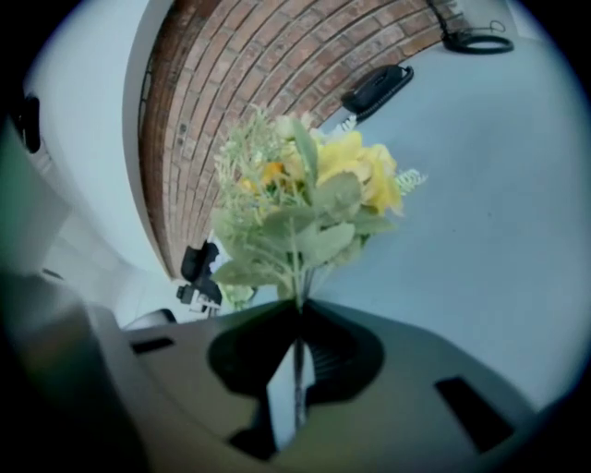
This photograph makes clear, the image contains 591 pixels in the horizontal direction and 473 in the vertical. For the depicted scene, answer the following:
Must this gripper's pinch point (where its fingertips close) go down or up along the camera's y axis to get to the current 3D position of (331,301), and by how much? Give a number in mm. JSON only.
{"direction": "down", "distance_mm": 22}

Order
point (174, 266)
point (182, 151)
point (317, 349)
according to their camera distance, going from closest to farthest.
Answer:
point (317, 349) → point (182, 151) → point (174, 266)

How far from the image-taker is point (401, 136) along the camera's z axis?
142 millimetres

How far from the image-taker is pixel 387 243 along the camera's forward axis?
117 millimetres

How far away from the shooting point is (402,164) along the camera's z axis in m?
0.13

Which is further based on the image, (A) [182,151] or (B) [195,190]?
(B) [195,190]

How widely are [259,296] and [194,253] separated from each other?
99.9 cm

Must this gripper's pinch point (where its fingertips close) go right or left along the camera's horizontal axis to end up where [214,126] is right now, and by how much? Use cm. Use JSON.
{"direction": "left", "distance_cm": 31.0}

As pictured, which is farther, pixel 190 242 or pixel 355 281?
pixel 190 242

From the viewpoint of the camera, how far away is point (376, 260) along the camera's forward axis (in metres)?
0.12

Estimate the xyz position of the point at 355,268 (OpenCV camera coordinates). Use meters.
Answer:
(0.058, 0.038, 0.133)

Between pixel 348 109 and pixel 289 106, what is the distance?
9.65 inches

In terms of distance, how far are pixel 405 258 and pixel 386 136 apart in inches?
7.22

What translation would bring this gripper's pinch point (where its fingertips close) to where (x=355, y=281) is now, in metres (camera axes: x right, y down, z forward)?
(0.063, -0.004, 0.021)

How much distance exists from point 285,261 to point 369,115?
0.32m

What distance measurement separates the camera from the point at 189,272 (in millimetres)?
944

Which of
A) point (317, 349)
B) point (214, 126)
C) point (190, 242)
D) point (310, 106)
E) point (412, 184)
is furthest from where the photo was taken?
point (190, 242)

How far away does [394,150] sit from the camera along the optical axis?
0.476 feet

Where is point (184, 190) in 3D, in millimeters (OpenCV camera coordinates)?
(-668, -238, 660)

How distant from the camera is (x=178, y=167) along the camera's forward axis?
21.07 inches

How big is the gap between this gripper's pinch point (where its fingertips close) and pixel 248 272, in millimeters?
40

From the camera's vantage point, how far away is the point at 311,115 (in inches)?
15.15

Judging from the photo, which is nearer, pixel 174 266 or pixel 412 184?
pixel 412 184

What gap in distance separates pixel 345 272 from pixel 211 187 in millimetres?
776

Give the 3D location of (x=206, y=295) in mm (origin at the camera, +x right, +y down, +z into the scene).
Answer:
(-788, 547, 1000)

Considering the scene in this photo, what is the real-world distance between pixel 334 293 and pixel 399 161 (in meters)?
0.17

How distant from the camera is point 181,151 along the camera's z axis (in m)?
0.47
